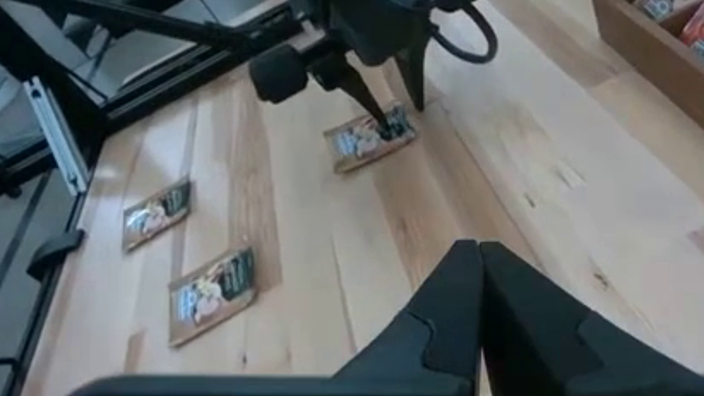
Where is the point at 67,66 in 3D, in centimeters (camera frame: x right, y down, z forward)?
(-36.2, -17.1, 75.6)

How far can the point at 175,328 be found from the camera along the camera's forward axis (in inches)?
17.28

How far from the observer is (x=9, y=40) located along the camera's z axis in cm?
67.6

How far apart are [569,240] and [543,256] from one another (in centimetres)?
1.8

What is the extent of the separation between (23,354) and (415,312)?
20.75 inches

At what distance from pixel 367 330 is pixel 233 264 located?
15.0 centimetres

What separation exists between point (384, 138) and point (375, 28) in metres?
0.126

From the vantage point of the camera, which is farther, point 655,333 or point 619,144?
point 619,144

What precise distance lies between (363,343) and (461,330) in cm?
28.4

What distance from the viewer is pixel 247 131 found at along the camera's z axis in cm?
60.2

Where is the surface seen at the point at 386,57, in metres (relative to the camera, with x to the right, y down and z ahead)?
(0.024, -0.096, 0.374)

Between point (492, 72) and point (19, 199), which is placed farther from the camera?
point (19, 199)

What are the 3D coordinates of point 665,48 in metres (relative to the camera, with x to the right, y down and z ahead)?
(0.200, -0.095, 0.327)

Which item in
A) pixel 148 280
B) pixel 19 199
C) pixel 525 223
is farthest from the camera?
pixel 19 199

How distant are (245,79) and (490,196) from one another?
0.418 m

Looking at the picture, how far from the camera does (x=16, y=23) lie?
0.672 meters

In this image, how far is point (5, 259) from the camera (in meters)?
0.653

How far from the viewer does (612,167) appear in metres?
0.338

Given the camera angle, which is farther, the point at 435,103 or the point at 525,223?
the point at 435,103

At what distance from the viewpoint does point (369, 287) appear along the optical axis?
14.65 inches

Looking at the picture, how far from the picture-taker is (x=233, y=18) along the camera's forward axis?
823 mm

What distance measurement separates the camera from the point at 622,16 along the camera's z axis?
0.369 m

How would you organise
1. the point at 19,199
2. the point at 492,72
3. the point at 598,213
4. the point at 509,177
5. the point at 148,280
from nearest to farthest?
the point at 598,213, the point at 509,177, the point at 492,72, the point at 148,280, the point at 19,199
